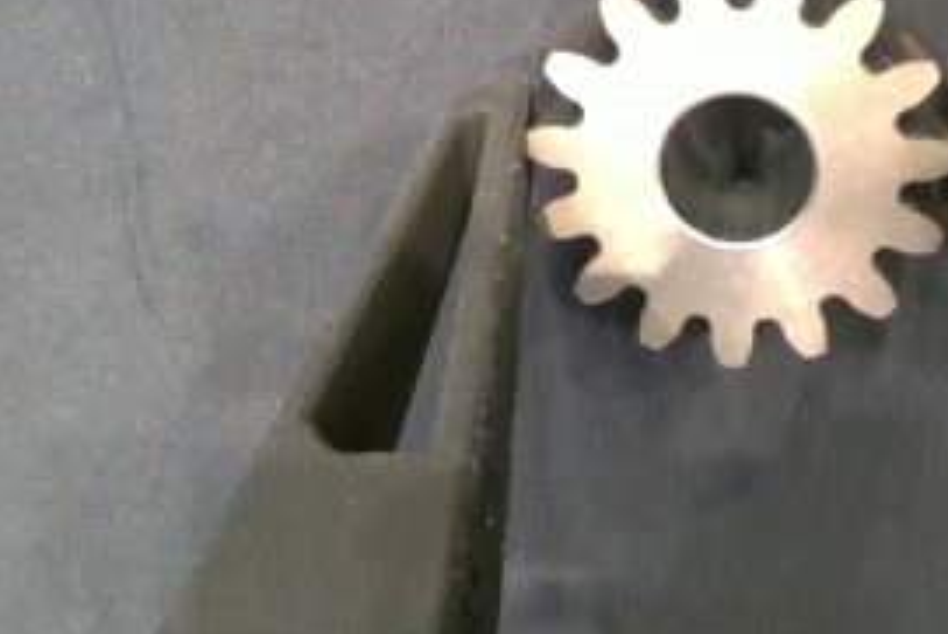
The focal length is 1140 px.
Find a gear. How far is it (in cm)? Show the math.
Position in the image: (739, 155)
Edges: (560, 196), (896, 125)
Size in pixels = √((896 − 560)² + (196 − 125)²) = 343 px
Physical size ≈ 3.5 cm
Distance from the camera = focal length × physical size ÷ size in pixels = 1140 × 3.5 ÷ 343 = 11.6 cm
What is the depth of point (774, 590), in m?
0.152
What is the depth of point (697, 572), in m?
0.153
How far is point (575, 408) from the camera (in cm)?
14.8
